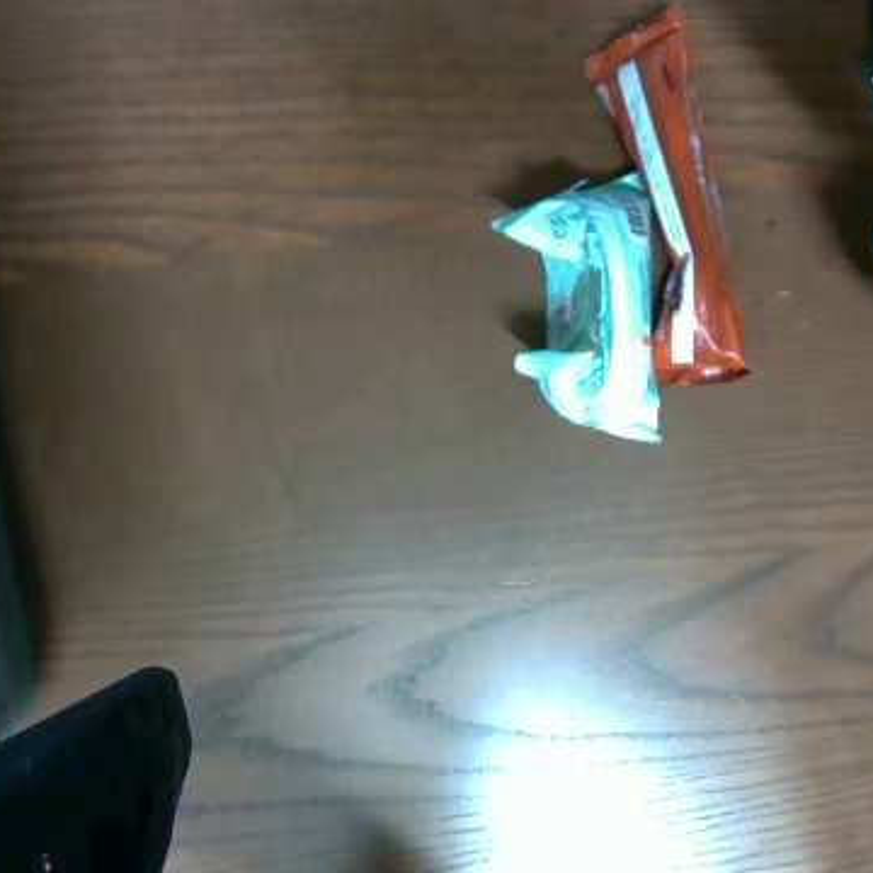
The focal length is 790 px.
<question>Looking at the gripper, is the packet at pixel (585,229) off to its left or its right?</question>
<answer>Right, no doubt.</answer>
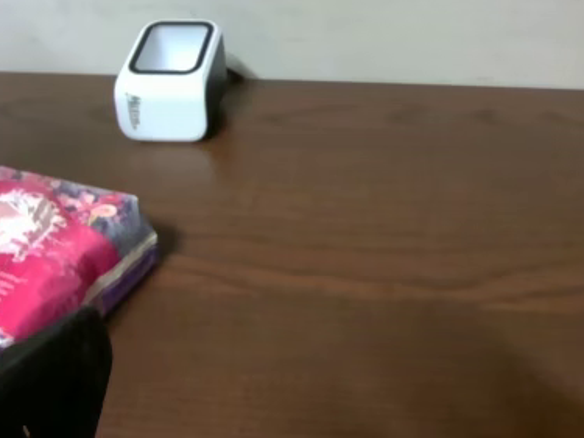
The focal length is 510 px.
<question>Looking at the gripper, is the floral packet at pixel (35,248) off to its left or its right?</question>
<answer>Left, no doubt.</answer>
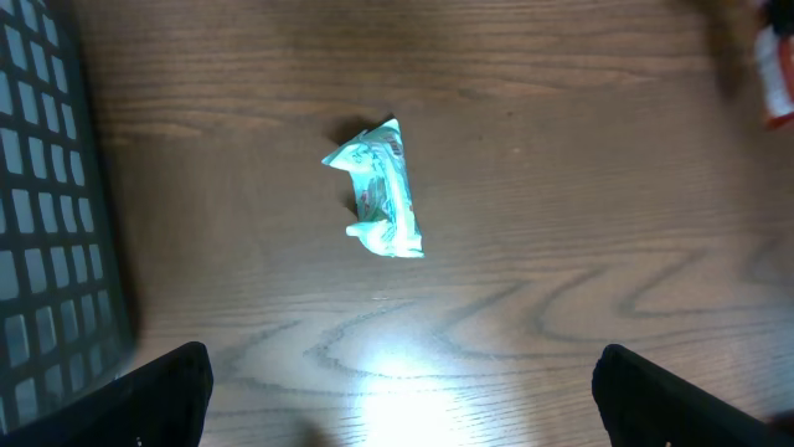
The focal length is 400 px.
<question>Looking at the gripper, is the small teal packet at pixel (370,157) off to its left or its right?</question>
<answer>Left, no doubt.</answer>
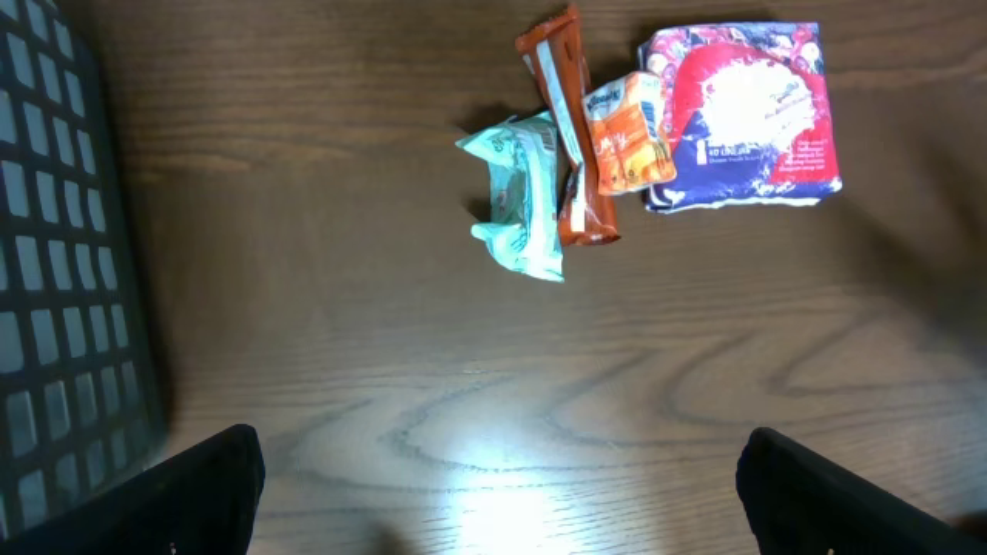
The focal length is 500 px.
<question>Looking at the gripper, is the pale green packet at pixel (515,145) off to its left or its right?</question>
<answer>Right, no doubt.</answer>
